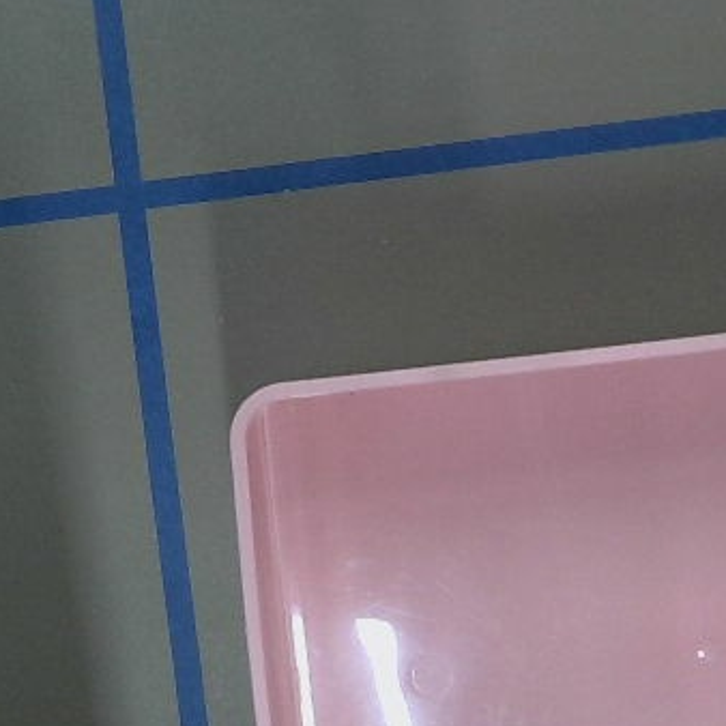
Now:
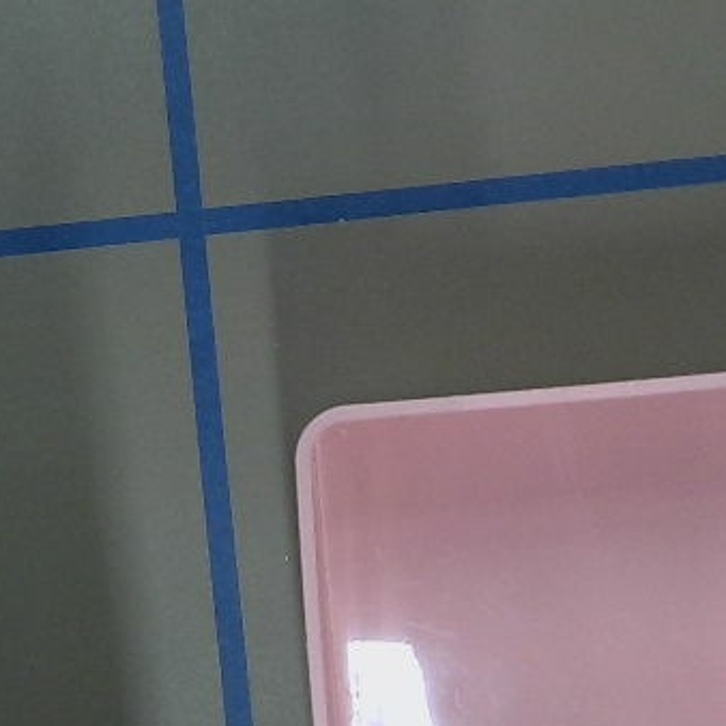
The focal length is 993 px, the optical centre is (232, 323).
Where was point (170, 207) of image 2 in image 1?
[108, 181]
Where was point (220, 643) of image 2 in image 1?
[170, 627]
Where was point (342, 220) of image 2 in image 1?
[286, 190]
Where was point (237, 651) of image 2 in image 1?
[188, 636]
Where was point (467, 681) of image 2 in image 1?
[423, 660]
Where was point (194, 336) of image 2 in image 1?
[136, 313]
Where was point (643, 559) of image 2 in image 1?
[600, 530]
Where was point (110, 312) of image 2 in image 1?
[49, 291]
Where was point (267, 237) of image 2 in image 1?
[209, 209]
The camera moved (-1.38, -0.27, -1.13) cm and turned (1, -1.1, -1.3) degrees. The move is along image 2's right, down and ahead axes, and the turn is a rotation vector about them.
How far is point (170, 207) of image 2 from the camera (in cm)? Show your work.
In image 1: (108, 181)
Lens distortion: small
Corrected for the turn = (108, 181) rotated by (-1, 1.1, 1.3) degrees = (131, 196)
Disparity in x = 131 - 170 = -39 px
Pixels from centre = 131 - 232 = -101 px
Depth = (focal length * move right - pixels from centre * move ahead) / disparity = (993 * (-1.38) - (-101) * (-1.13)) / (-39) = (-1370.34 - 114.13) / (-39) = -1484.47 / (-39) = 38.1 cm
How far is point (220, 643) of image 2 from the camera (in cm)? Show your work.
In image 1: (170, 627)
Lens distortion: small
Corrected for the turn = (170, 627) rotated by (-1, 1.1, 1.3) degrees = (182, 644)
Disparity in x = 182 - 220 = -38 px
Pixels from centre = 182 - 232 = -50 px
Depth = (focal length * move right - pixels from centre * move ahead) / disparity = (993 * (-1.38) - (-50) * (-1.13)) / (-38) = (-1370.34 - 56.5) / (-38) = -1426.84 / (-38) = 37.5 cm
